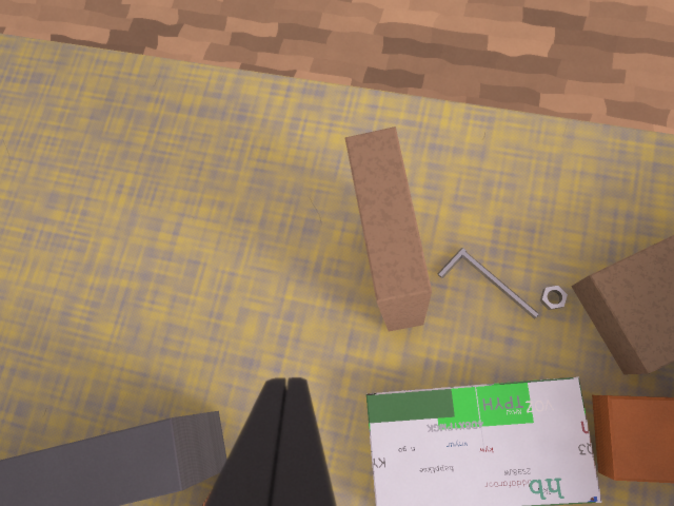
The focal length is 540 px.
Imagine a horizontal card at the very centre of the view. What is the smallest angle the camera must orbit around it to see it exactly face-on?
About 15 deg
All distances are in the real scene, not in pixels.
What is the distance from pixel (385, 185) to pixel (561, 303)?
About 6.3 inches
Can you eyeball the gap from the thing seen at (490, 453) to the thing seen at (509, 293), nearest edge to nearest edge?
About 1.4 inches
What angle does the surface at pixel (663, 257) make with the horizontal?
About 0 deg
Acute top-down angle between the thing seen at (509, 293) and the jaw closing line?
About 46 deg
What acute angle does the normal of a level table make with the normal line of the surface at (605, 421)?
About 89 deg
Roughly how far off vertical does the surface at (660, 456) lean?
About 90 deg
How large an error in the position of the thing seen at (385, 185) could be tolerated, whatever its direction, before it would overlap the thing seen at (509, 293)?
About 0.6 inches
